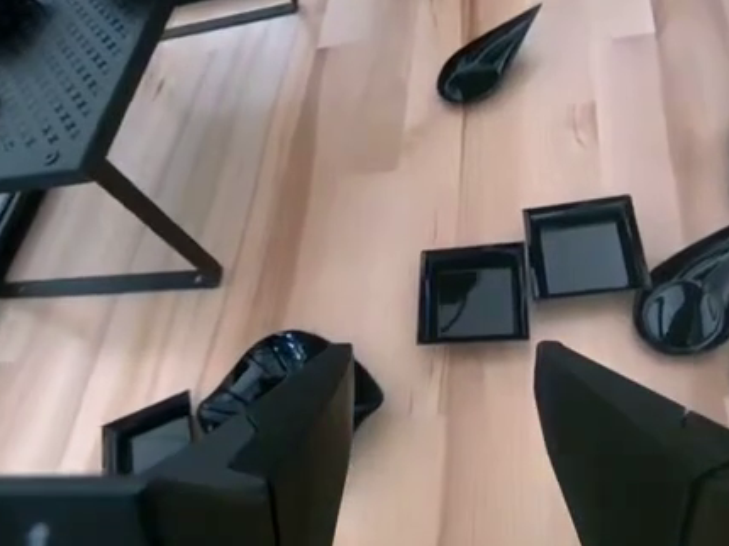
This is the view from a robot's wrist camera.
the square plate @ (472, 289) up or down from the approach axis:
Down.
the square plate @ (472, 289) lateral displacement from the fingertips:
1.3in right.
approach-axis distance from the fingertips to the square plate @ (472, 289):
8.3in.
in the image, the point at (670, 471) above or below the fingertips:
Below.
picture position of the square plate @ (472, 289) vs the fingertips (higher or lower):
Higher.
